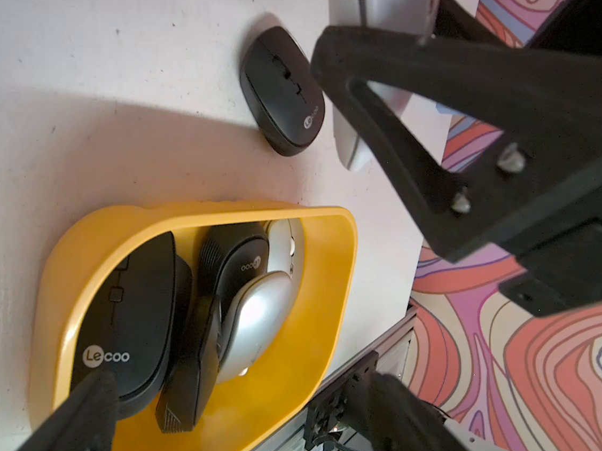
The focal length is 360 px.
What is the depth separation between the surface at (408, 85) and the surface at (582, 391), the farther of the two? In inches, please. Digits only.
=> 23.0
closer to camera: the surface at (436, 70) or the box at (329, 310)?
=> surface at (436, 70)
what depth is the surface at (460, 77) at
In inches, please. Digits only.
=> 3.9
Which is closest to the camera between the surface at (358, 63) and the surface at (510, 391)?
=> surface at (358, 63)
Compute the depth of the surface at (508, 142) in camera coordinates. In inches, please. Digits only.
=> 4.0
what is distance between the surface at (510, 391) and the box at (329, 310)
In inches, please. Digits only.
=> 22.5
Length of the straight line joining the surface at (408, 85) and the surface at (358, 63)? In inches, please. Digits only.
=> 0.7
